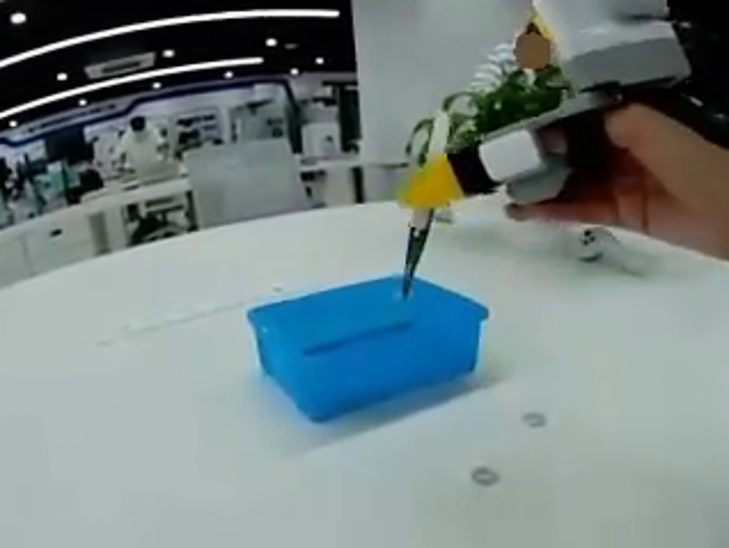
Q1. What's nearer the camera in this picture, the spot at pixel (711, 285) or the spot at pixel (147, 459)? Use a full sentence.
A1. Of the spot at pixel (711, 285) and the spot at pixel (147, 459), the lower depth value goes to the spot at pixel (147, 459).

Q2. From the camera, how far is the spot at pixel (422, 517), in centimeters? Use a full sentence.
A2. The depth at the spot at pixel (422, 517) is 23.6 centimetres.

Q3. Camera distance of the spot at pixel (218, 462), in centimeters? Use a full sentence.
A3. The spot at pixel (218, 462) appears at a camera distance of 28.7 centimetres.

